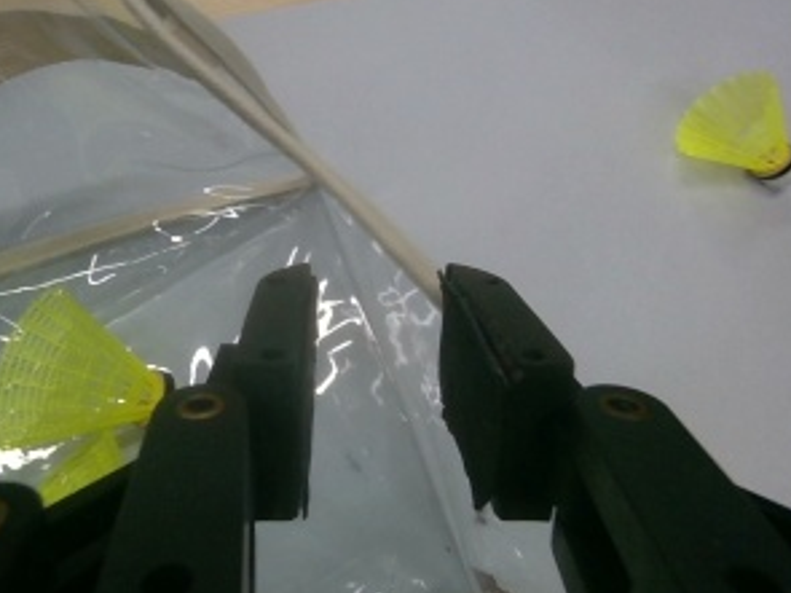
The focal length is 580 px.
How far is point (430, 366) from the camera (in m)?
0.319
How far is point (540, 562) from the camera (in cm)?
29.5
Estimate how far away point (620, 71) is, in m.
0.420
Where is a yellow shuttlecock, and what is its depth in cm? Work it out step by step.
Location: (733, 127)
Edge pixels: (719, 83), (742, 168)
Apparent size = sqrt((742 - 719)^2 + (168 - 83)^2) = 88 px
Actual size: about 6.3 cm
Distance from the camera = focal length * actual size / apparent size = 580 * 6.3 / 88 = 41.5 cm
